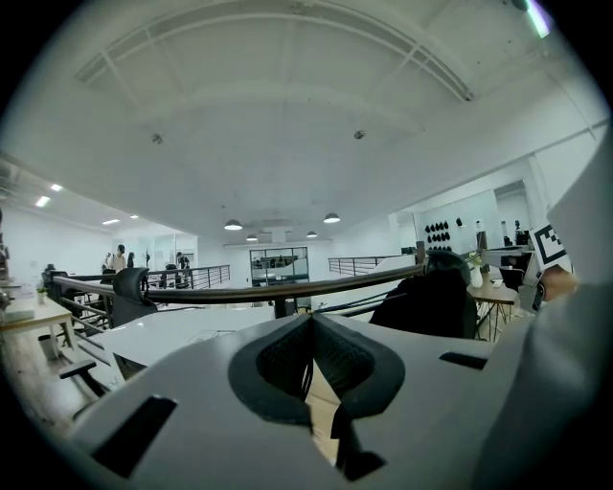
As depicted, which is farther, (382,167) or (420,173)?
(382,167)

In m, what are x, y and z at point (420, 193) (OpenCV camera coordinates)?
(2.515, -1.115, 2.655)

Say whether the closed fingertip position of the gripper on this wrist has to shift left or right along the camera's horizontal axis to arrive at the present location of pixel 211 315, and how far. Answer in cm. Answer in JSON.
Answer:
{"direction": "left", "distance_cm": 32.2}

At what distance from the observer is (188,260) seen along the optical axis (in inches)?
174.62

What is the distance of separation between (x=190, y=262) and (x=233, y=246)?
8.135ft

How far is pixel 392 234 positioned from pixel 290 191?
3.331 m

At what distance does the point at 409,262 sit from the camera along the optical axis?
104.59 inches

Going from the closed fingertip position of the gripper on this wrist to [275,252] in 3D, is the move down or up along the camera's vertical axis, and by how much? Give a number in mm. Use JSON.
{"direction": "down", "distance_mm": 385}

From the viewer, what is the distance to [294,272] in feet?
24.388

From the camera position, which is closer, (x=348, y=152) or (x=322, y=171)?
(x=348, y=152)

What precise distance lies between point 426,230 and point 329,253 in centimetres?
476.0

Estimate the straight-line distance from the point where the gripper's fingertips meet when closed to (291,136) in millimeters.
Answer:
3170

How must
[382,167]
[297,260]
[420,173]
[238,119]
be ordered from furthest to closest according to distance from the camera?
[297,260], [382,167], [420,173], [238,119]

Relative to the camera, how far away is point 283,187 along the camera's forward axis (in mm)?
4057

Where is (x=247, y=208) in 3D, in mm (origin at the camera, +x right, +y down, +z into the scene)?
(-2141, -1260, 4829)

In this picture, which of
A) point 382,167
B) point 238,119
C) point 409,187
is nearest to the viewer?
point 238,119

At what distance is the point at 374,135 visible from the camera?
242.1cm

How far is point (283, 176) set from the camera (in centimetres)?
359.4

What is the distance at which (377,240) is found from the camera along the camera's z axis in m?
4.494

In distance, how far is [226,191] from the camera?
367.5 centimetres

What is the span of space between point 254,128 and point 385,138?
2.647m

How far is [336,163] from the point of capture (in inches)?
128.83

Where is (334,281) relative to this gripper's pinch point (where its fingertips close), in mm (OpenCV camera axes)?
(149, 173, 721)

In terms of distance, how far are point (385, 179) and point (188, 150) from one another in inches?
180.07

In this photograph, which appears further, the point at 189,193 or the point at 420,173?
the point at 189,193

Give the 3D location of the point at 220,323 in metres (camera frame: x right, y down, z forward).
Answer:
(-0.239, 0.221, 0.332)

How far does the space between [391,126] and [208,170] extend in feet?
13.206
